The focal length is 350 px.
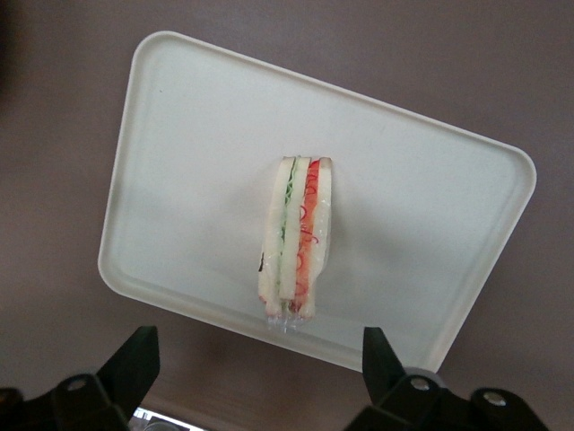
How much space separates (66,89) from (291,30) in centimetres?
22.0

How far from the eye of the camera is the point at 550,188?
31.8cm

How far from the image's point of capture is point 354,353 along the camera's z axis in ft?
1.248

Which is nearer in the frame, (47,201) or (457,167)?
(457,167)

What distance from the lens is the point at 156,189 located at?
0.348 metres

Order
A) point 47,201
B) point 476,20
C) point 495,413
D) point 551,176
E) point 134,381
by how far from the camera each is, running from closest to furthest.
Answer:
point 495,413 → point 134,381 → point 476,20 → point 551,176 → point 47,201

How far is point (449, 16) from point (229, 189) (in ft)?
0.802

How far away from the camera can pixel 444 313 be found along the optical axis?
14.13 inches

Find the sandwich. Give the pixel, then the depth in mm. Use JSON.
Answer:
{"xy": [298, 233], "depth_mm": 280}

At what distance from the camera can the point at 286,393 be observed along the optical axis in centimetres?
40.2

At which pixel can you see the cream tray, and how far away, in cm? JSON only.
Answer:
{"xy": [179, 180], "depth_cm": 34.3}

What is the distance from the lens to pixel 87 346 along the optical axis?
0.407m

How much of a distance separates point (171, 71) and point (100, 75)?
6.9 cm

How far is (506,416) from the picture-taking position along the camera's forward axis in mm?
89

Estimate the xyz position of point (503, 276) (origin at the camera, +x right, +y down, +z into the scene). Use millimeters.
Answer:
(213, 56, 344)

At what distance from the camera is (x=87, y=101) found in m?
0.331

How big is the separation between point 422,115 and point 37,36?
0.359m

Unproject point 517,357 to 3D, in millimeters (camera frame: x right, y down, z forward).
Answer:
(241, 146, 366)

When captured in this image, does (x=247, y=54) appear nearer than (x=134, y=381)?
No
